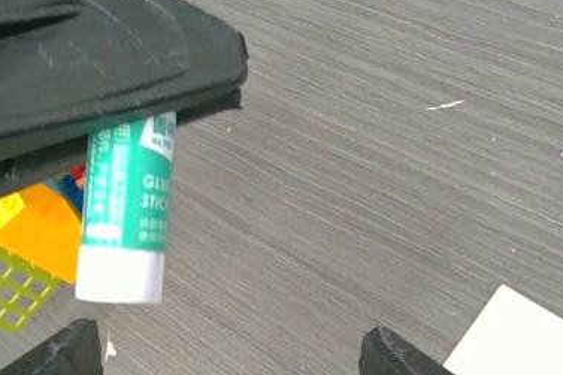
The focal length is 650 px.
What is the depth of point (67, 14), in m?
0.13
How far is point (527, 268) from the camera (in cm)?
39.0
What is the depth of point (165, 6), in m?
0.13
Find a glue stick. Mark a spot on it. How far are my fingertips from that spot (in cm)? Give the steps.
Where the fingertips would meet: at (228, 342), depth ≈ 14.9 cm
Glue stick: at (132, 147), depth ≈ 13.6 cm
Forward = object depth − fingertip depth = 13.6 − 14.9 = -1.3 cm
Right of the fingertips ≈ -2.0 cm
Down from the fingertips ≈ -4.3 cm
Distance = √(forward² + right² + down²) = √((-1.3)² + (-2.0)² + (-4.3)²) = 4.9 cm
